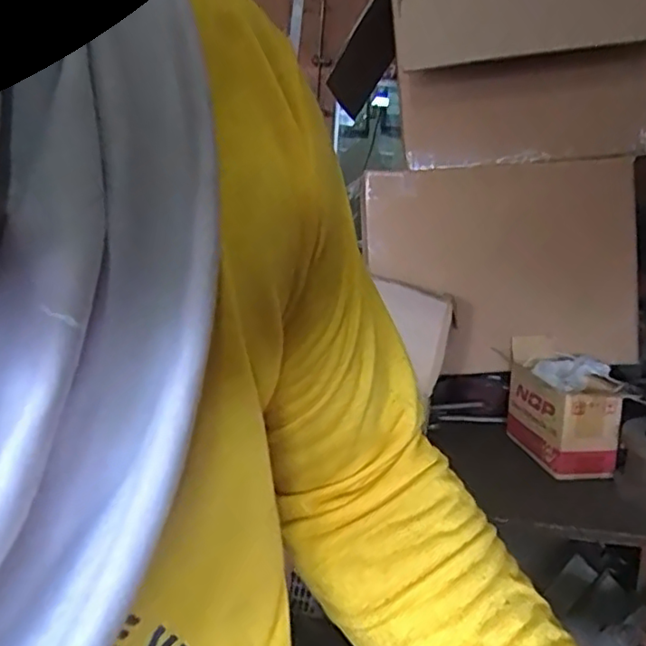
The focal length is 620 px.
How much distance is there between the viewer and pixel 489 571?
0.314 m

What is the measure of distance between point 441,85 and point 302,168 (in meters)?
1.155

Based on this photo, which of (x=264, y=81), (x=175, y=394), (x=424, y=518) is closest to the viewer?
(x=175, y=394)

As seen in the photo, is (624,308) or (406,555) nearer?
(406,555)

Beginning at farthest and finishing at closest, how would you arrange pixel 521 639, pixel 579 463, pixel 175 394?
pixel 579 463, pixel 521 639, pixel 175 394

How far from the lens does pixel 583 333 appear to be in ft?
4.240

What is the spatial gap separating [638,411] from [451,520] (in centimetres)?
82.2

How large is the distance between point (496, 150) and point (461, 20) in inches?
10.28

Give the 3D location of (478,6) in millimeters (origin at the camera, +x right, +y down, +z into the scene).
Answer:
(291, -593, 1110)

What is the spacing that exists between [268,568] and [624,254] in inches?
44.83

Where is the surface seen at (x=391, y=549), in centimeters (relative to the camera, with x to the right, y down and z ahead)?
(3.5, 11.5, 32.2)

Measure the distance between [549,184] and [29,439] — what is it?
1.312 meters

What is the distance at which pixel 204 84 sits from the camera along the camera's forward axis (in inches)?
7.95

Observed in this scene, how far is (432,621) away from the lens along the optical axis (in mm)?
305

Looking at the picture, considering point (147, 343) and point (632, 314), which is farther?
point (632, 314)

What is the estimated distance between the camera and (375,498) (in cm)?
33.1

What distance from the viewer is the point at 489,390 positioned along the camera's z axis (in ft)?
4.338

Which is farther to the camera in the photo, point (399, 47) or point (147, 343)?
point (399, 47)

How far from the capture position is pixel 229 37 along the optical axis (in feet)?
0.770

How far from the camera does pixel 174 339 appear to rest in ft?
0.561

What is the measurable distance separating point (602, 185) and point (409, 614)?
1.092 m

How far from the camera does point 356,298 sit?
295mm

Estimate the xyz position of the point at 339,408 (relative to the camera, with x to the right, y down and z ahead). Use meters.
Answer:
(0.009, 0.041, 0.306)
